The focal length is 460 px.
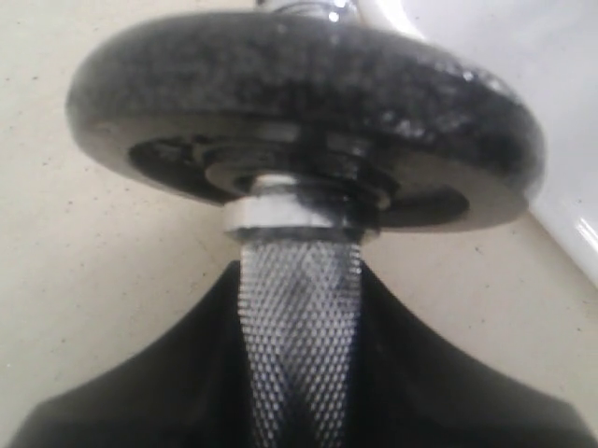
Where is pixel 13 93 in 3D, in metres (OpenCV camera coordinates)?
(-0.099, -0.038, 0.162)

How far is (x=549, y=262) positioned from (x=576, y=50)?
87mm

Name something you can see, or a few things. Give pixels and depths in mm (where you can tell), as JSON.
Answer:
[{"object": "dumbbell bar", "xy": [299, 299], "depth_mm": 82}, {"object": "mounted black disc", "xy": [299, 103]}]

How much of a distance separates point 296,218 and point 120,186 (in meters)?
0.095

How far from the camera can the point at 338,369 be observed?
8.3 cm

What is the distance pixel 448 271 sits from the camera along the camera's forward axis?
0.158m

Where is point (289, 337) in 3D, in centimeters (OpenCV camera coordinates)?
(-0.1, 2.4, 8.2)

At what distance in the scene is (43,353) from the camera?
140mm

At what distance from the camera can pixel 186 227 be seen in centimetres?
15.4

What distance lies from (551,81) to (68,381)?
0.198 meters

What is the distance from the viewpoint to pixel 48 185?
0.505ft

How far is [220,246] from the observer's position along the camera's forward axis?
0.499ft

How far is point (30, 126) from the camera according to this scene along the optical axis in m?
0.159

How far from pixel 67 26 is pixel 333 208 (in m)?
0.142

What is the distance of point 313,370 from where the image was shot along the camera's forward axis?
0.268 feet
